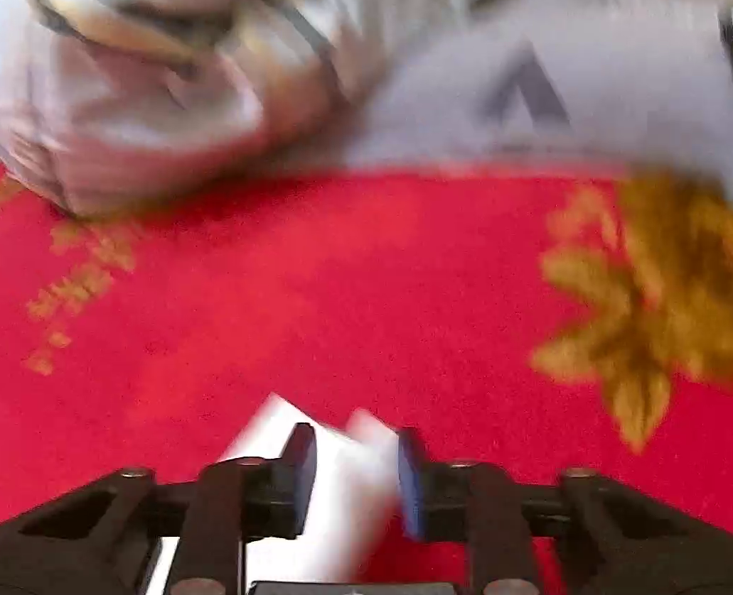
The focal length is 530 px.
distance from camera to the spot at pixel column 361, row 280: 0.321 m
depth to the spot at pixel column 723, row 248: 0.251 m
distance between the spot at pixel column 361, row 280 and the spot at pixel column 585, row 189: 0.163 m
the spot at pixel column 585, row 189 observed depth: 0.331 m
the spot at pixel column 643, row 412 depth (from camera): 0.197 m
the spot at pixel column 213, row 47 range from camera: 0.394 m
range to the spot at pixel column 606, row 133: 0.345 m
